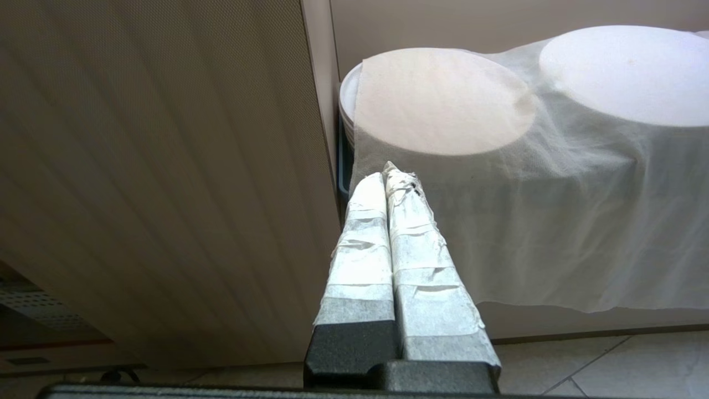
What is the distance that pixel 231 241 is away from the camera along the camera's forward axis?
0.41m

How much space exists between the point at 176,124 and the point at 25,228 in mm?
247

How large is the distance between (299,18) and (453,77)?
0.29 m

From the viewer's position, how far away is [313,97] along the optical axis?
10.97 inches

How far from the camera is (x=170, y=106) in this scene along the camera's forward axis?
0.28 meters

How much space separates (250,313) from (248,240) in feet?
0.59

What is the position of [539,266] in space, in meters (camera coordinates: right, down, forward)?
(0.247, 0.086, 0.473)

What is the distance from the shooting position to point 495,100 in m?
0.43

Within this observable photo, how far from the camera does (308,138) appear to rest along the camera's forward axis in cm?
30.6

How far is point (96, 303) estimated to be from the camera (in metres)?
0.50

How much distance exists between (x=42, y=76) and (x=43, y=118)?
0.140ft

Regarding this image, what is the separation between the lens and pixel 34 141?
303mm

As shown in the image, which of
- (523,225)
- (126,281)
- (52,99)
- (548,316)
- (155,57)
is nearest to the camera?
(155,57)

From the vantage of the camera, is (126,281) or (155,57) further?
(126,281)

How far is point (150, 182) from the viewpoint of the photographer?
0.34 metres

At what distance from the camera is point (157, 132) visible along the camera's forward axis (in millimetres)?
299

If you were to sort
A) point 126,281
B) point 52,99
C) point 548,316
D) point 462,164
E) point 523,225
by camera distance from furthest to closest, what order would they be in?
point 548,316 → point 126,281 → point 523,225 → point 462,164 → point 52,99

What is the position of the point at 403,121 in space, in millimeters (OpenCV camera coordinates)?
(53, -92, 401)

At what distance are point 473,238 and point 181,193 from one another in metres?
0.33

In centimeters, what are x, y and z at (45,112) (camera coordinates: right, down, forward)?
(-25.2, -7.3, 28.3)

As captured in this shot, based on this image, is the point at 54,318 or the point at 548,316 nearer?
the point at 548,316

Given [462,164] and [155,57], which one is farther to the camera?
[462,164]

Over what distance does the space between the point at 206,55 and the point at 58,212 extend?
0.26m
